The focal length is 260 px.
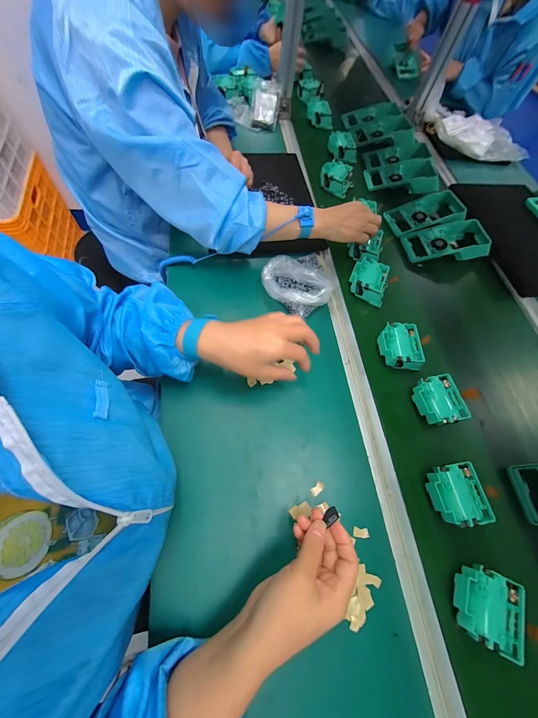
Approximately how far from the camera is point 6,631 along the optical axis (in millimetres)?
140

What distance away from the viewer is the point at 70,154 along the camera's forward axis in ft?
1.50

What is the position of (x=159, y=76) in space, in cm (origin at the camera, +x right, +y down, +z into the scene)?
(-14.5, -37.5, 35.0)

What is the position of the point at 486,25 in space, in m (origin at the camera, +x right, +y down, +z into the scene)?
(0.811, -1.244, 0.983)

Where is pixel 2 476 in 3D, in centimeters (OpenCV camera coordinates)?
(-16.9, 7.5, 16.7)

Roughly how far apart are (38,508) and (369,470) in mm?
379

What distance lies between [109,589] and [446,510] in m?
0.39

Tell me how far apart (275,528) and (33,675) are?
0.769ft

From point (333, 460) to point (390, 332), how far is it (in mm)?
238

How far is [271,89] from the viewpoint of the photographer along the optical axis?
0.77 meters

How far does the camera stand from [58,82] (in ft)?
1.23

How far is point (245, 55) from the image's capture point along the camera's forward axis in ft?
2.89

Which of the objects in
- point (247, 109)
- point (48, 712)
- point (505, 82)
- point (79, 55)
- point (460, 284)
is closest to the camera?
point (48, 712)

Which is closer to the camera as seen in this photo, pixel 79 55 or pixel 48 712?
pixel 48 712

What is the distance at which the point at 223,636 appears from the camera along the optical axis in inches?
10.00

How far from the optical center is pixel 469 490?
1.170ft

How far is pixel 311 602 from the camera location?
240 millimetres

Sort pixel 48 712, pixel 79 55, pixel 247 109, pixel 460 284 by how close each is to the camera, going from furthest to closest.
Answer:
pixel 247 109 → pixel 460 284 → pixel 79 55 → pixel 48 712

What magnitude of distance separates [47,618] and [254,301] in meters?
0.47

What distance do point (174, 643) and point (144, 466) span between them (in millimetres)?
181

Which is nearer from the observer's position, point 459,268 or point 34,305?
point 34,305

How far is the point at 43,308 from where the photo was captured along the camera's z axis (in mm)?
223

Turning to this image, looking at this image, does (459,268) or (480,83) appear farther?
(480,83)
